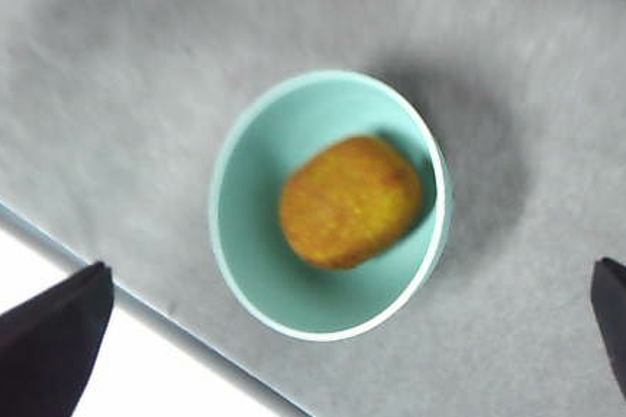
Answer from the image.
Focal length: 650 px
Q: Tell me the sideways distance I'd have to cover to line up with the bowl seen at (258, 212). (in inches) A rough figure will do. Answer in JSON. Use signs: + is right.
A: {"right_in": -2}
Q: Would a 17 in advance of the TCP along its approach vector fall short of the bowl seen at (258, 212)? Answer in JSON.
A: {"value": false}
